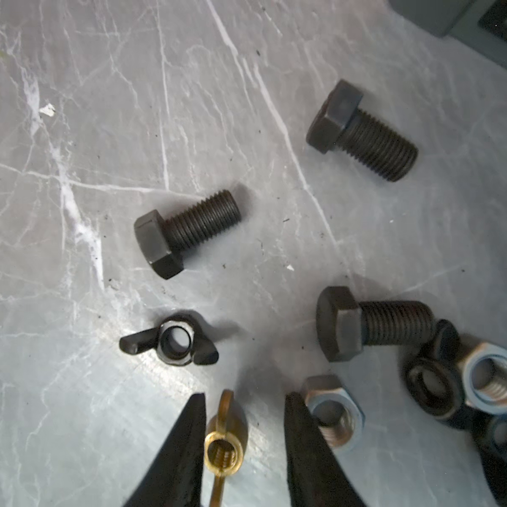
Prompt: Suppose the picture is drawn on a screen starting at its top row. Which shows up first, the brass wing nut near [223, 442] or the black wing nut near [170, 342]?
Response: the black wing nut

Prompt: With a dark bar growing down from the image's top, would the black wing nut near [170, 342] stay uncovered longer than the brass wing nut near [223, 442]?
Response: no

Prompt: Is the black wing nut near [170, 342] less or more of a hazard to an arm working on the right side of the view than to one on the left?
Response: less

